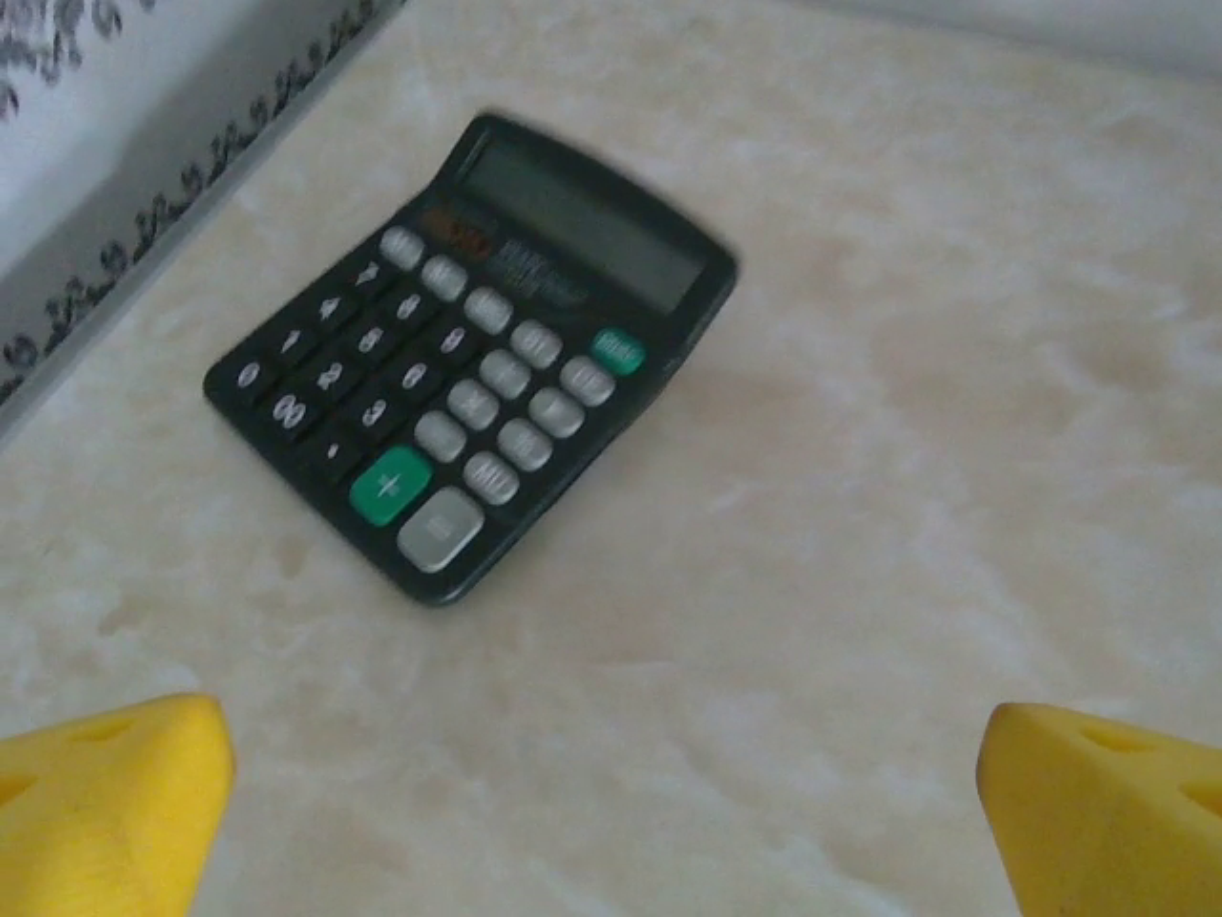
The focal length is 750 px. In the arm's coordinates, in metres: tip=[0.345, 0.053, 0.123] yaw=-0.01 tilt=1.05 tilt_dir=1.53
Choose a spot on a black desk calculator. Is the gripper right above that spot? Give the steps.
Black desk calculator: pixel (468, 354)
Going straight down, the gripper lands at: (578, 851)
Error right in the image ≈ -0.038 m
Error up in the image ≈ 0.138 m
Image right, in the arm's axes = (cos(yaw), sin(yaw)) = (cos(-0.01), sin(-0.01)) = (1.000, -0.010)
Image up, in the arm's axes = (-sin(yaw), cos(yaw)) = (0.010, 1.000)
Move = error right × image right + error up × image up = -0.038 × (1.000, -0.010) + 0.138 × (0.010, 1.000) = (-0.037, 0.138) m
Target = tip + move = (0.345, 0.053) + (-0.037, 0.138) = (0.308, 0.191) m
Length of the move = √((-0.037)² + 0.138²) = 0.143 m
Lined up (within 0.02 m)? 0.143 ≥ 0.02, so no
